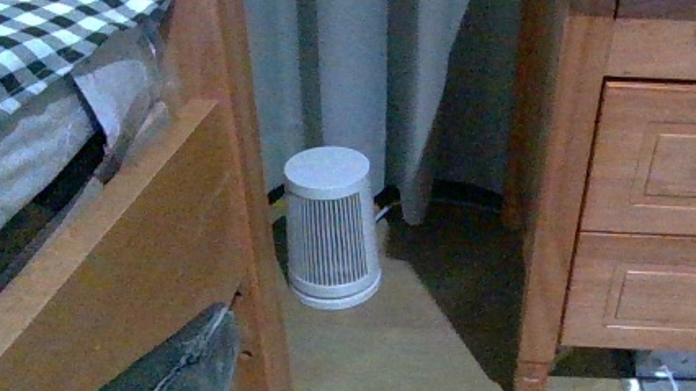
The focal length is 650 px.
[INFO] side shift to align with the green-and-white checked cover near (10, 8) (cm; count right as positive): -23.2
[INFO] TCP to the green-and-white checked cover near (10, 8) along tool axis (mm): 266
